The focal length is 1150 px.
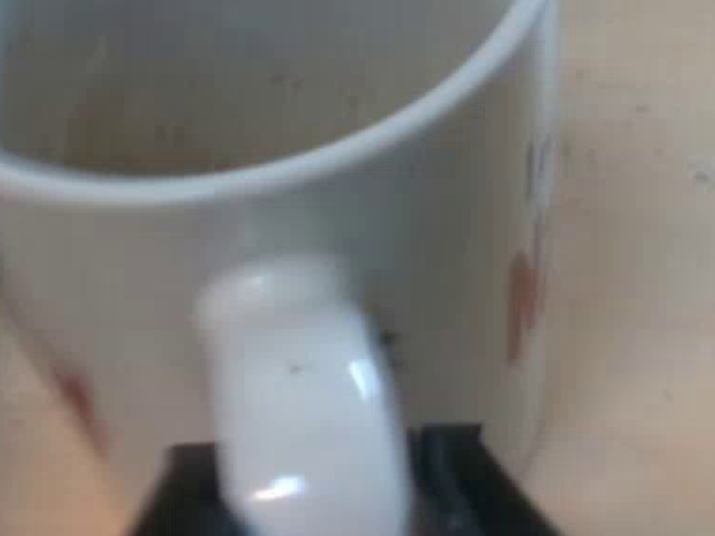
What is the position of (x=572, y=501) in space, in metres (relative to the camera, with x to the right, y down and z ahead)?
(0.035, 0.038, 0.188)

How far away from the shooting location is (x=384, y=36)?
7.00 inches

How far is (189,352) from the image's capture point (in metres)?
0.127

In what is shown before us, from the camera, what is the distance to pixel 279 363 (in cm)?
10.8

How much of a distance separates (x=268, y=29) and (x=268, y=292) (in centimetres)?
7.9

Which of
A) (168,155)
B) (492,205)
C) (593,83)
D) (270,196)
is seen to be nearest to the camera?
(270,196)

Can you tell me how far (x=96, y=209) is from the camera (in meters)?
0.113

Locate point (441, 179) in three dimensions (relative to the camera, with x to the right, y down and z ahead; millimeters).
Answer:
(9, -10, 125)

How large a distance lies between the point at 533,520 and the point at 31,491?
133mm

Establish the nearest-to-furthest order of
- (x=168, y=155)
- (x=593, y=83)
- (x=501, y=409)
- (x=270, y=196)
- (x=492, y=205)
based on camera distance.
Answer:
(x=270, y=196) → (x=492, y=205) → (x=501, y=409) → (x=168, y=155) → (x=593, y=83)

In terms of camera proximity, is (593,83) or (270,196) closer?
(270,196)

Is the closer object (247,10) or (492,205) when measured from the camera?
(492,205)

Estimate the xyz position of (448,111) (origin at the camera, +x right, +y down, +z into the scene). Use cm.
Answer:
(1.0, -1.7, 12.2)

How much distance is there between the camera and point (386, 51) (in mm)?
180

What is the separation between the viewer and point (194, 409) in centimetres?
13.5

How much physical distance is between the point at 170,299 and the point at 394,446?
0.106 feet

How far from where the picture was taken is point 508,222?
0.463 feet

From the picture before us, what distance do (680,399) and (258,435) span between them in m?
0.116

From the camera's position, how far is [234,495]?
0.098 meters

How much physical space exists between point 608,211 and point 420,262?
10.7cm

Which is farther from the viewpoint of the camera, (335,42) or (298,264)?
(335,42)

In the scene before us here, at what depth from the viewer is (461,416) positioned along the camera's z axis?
15.5cm
